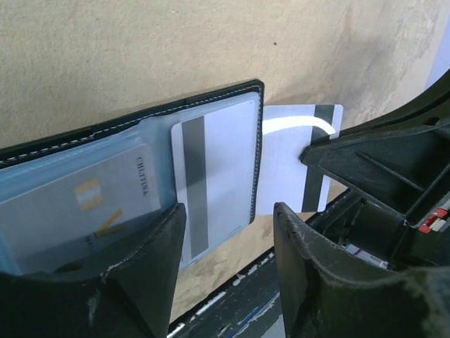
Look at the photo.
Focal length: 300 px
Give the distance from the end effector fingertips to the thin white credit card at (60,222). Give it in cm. Estimated at 7.1 centimetres.
